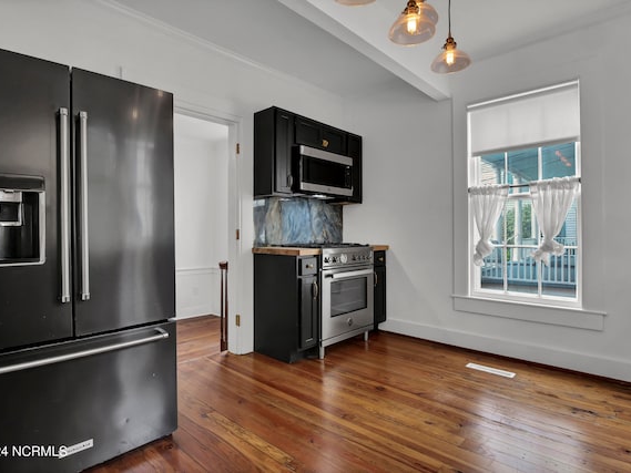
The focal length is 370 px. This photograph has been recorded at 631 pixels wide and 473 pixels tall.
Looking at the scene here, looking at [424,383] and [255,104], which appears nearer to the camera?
[424,383]

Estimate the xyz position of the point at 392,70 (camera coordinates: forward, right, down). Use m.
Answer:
(3.03, 0.63, -1.37)

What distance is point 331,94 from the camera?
14.2 ft

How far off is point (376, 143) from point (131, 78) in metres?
2.54

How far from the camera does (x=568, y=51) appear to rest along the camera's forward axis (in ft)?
9.59

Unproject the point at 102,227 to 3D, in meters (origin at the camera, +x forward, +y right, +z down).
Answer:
(1.77, -1.01, -0.04)

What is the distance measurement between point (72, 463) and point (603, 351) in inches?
137

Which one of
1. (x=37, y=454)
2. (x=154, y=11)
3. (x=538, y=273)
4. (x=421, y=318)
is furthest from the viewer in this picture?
(x=421, y=318)

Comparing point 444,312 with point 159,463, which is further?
point 444,312

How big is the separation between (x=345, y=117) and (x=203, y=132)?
6.18 ft

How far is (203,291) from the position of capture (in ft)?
17.2

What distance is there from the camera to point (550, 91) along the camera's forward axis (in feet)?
9.98

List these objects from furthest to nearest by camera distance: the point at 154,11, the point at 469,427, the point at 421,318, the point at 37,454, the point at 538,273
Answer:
1. the point at 421,318
2. the point at 538,273
3. the point at 154,11
4. the point at 469,427
5. the point at 37,454

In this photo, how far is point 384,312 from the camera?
4.09 meters

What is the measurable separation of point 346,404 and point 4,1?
3.16 metres

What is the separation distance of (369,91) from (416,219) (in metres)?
1.58

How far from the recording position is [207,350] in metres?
3.57

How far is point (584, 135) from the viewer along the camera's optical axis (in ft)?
9.33

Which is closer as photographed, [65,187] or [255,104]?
[65,187]

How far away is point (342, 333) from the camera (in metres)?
3.49

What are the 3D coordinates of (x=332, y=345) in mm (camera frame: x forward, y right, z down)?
(3658, 167, 1075)

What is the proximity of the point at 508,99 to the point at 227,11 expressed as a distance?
245 cm

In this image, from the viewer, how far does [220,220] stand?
5.39 meters
